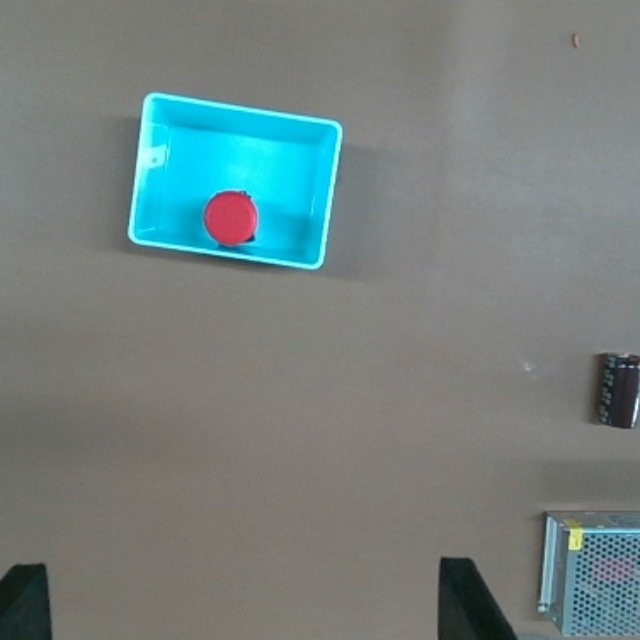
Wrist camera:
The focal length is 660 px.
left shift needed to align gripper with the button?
yep
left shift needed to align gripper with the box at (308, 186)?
nope
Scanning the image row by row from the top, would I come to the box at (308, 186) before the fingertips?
yep
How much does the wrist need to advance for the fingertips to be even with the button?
314 millimetres
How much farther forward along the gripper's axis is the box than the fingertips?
395 millimetres
